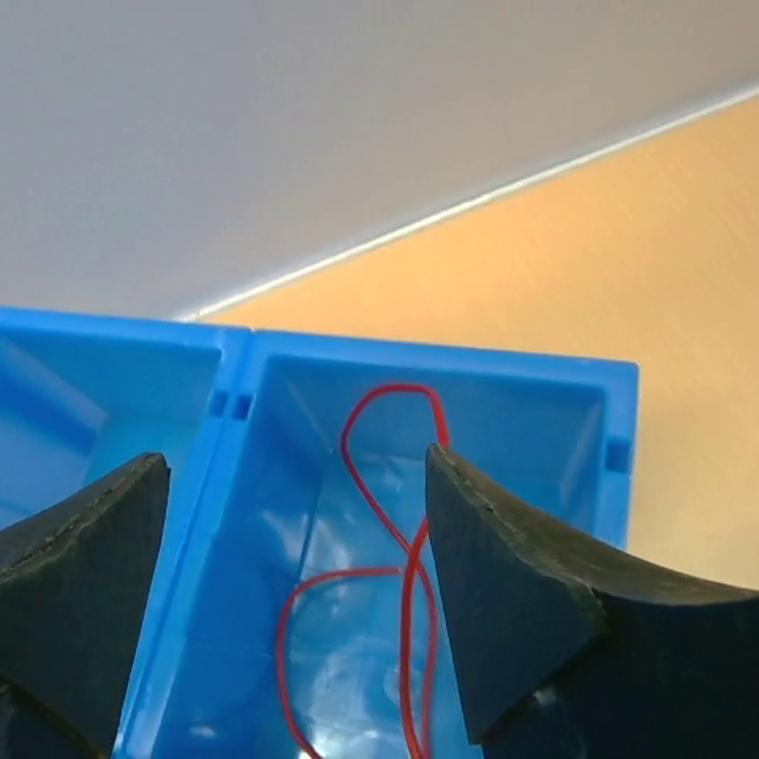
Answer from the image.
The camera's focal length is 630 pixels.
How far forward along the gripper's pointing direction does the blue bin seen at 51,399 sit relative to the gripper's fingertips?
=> Along the gripper's pointing direction, the blue bin seen at 51,399 lies ahead of the fingertips by 14.0 centimeters.
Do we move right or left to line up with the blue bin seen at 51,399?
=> Horizontally, the blue bin seen at 51,399 is offset from the gripper to the left.
